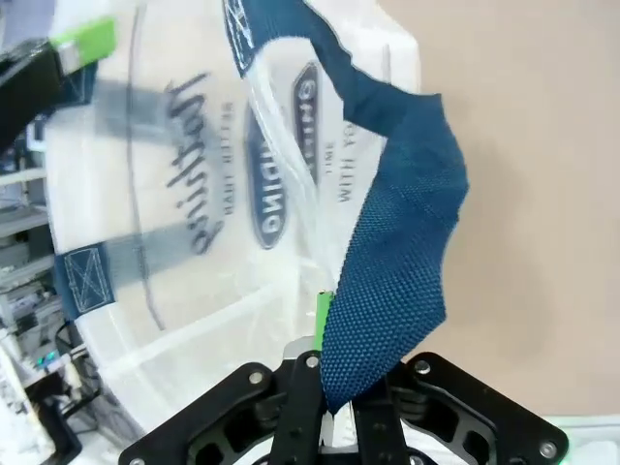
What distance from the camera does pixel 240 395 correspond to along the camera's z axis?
3.61 inches

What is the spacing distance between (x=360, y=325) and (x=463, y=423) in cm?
4.3

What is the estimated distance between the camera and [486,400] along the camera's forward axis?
80mm

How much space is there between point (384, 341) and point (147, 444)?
0.072 metres

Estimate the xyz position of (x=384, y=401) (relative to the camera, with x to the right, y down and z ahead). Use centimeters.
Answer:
(2.0, 4.4, 8.6)

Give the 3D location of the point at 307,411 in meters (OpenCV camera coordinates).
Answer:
(-0.001, 0.045, 0.084)

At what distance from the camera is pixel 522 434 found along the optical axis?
6.6 cm

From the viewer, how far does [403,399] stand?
97 mm

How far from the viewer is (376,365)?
0.312 ft

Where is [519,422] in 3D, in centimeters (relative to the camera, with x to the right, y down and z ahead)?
(5.4, 4.7, 7.0)

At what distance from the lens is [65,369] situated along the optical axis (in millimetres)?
1386

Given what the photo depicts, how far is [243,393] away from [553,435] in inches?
3.38

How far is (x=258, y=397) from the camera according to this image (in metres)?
0.093

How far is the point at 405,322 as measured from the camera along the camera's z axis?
0.098m

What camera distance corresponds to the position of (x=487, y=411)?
3.03 inches

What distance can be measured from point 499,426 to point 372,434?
0.109ft
